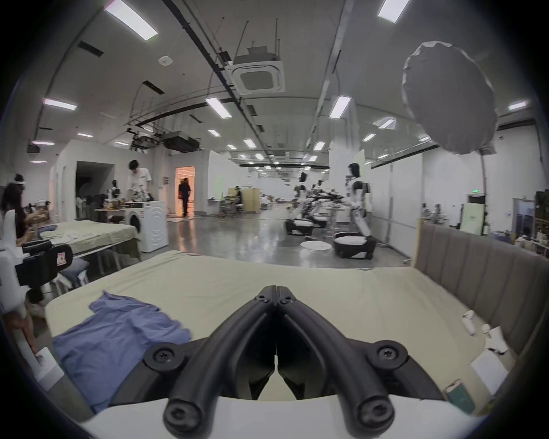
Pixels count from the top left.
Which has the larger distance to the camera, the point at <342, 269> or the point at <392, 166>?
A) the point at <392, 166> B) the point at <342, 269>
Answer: A
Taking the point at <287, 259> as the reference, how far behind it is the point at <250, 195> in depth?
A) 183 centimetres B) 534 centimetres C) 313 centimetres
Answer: B
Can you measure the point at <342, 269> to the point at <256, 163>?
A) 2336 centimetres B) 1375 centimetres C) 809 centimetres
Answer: C
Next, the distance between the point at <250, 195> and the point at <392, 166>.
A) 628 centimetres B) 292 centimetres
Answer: A
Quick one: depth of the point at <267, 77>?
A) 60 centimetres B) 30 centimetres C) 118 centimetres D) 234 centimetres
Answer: D
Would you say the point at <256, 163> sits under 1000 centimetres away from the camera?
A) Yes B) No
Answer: A
